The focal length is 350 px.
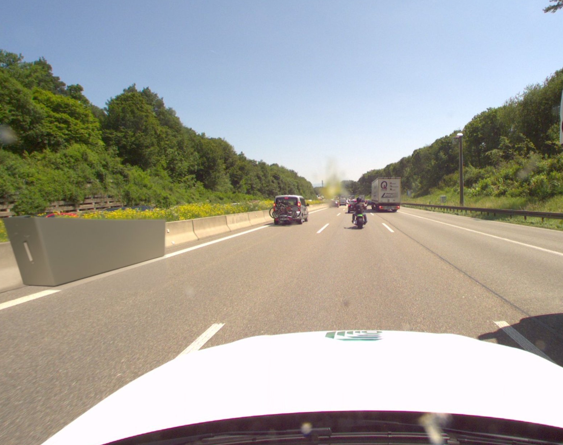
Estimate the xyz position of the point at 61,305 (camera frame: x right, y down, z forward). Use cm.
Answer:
(-320, 120, 615)

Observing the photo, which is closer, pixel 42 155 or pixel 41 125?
pixel 42 155

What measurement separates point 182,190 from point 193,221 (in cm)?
6043

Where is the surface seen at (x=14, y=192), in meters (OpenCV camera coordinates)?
(-22.24, -2.72, 35.31)

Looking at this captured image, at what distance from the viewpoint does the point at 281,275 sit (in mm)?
7203

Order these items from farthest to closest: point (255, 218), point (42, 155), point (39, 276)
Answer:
1. point (42, 155)
2. point (255, 218)
3. point (39, 276)

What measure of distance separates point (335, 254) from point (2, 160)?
121 ft

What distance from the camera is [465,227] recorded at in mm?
16836

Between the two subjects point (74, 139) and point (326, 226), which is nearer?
point (326, 226)

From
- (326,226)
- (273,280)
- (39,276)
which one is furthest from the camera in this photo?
(326,226)

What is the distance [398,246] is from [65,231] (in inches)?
355

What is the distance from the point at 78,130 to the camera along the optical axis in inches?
1952

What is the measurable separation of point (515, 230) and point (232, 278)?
44.2 ft

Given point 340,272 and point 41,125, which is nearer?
point 340,272

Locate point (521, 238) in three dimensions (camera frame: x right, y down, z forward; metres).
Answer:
(8.80, 0.62, 11.43)

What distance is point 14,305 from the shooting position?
624cm

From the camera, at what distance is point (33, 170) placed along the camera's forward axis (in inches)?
1480

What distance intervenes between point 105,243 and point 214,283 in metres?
4.35

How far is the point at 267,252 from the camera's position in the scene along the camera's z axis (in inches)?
417

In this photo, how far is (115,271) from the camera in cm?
876

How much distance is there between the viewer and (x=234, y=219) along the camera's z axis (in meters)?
19.0

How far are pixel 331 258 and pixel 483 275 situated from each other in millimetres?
3759

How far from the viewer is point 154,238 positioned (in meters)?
12.0
